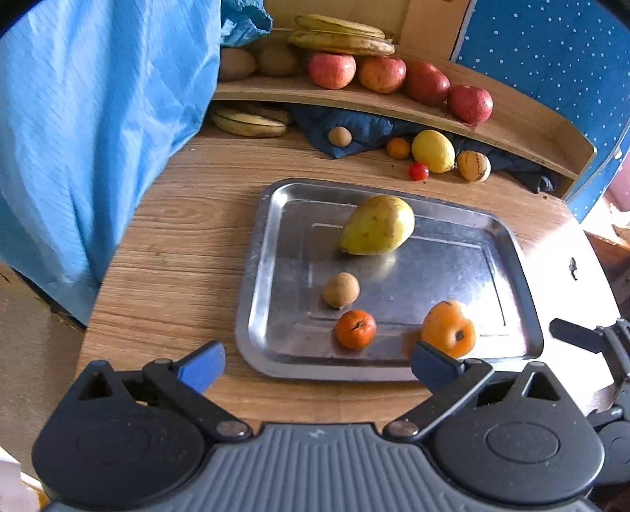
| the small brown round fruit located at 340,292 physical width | 1.2 inches |
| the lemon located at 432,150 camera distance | 13.3 inches |
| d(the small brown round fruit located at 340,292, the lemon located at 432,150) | 9.7 inches |
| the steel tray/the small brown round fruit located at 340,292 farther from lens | the steel tray |
